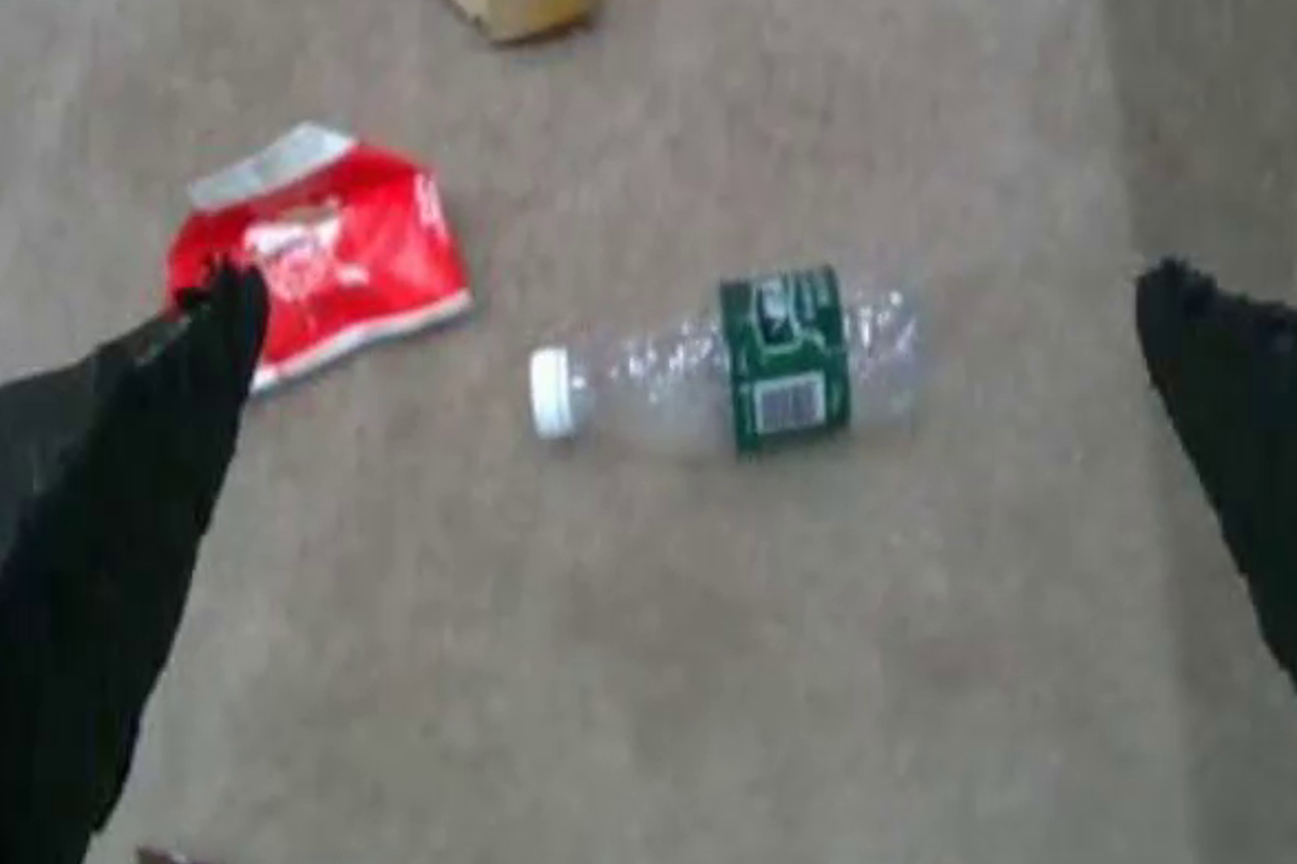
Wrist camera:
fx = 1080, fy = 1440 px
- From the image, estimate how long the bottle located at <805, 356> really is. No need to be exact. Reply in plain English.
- Tip to tip, the bottle located at <805, 356> measures about 7 inches.
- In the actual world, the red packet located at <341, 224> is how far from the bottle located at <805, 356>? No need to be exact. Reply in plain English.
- Measured point to point, the red packet located at <341, 224> and the bottle located at <805, 356> are 10 inches apart.
